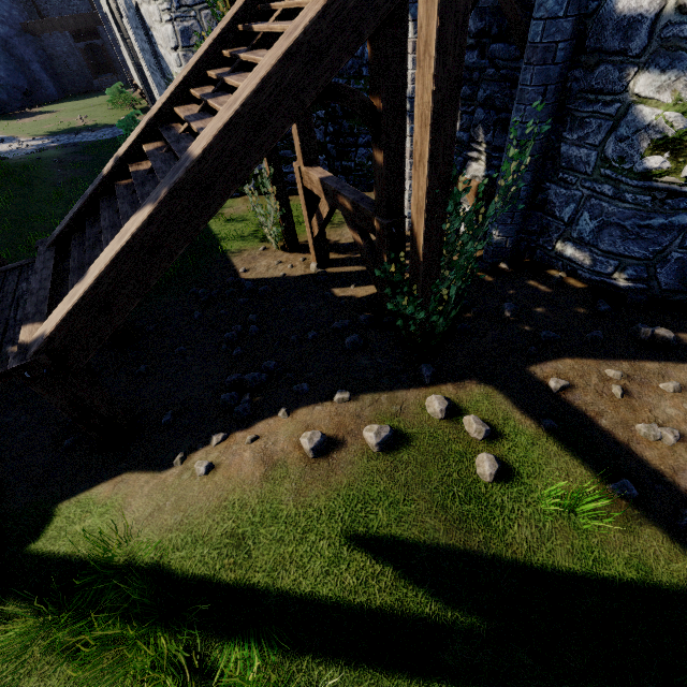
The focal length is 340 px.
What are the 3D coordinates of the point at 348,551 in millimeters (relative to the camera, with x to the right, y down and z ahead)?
(46, 1983, 3279)

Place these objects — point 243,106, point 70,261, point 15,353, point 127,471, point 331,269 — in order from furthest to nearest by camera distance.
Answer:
point 331,269, point 70,261, point 127,471, point 15,353, point 243,106

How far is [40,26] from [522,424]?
176ft

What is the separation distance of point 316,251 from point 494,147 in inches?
173

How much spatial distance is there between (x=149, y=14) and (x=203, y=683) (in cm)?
1665

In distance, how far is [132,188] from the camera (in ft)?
17.1

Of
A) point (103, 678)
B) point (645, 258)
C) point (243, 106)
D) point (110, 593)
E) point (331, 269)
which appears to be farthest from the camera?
point (331, 269)

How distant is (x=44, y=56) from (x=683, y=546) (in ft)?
181

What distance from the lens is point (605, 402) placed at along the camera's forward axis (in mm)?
4473

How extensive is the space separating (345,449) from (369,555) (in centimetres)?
111

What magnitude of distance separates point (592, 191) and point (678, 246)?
151 cm

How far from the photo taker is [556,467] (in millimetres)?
3990

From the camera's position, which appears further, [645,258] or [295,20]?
[645,258]

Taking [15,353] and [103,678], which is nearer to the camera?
[103,678]

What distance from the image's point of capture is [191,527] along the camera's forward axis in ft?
11.5

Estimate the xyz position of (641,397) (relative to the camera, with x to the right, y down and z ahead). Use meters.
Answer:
(3.87, 0.70, 4.46)

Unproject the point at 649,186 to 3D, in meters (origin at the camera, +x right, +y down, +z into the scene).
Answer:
(4.41, -2.26, 4.95)

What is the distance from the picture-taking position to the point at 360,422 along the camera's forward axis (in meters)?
4.32

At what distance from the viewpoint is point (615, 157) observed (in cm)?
510

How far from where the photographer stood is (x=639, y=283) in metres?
5.86

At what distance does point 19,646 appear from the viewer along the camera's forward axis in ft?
9.27

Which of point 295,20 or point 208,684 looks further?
point 295,20

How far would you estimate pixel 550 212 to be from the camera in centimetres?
634
